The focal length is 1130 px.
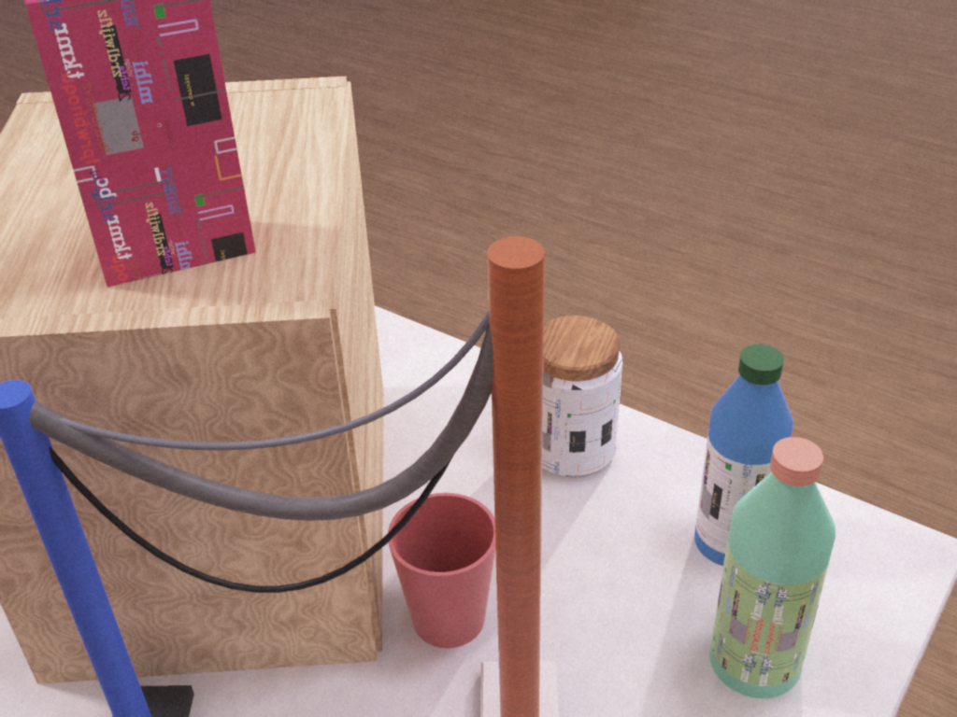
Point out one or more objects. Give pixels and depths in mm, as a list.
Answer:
- jar [579,395]: 908 mm

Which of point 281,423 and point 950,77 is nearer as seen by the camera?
point 281,423

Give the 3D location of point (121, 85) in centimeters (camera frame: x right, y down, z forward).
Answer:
(-18.8, -14.4, 59.5)

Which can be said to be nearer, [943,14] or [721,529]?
[721,529]

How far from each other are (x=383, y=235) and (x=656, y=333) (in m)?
0.640

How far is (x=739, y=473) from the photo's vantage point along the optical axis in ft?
2.714

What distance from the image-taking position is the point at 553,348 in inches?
36.00

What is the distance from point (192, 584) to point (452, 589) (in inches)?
6.98

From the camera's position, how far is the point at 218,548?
0.746 m

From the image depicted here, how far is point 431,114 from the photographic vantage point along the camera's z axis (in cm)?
281.4

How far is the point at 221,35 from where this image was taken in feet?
10.601

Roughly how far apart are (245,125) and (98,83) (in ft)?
0.751

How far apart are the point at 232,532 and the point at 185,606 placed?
8.3cm

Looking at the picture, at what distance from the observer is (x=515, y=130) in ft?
8.979

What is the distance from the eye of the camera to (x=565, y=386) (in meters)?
0.906

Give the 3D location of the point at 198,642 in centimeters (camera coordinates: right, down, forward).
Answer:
(-20.0, 20.3, 80.6)

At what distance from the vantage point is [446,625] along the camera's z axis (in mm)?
815

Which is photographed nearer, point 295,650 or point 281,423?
point 281,423
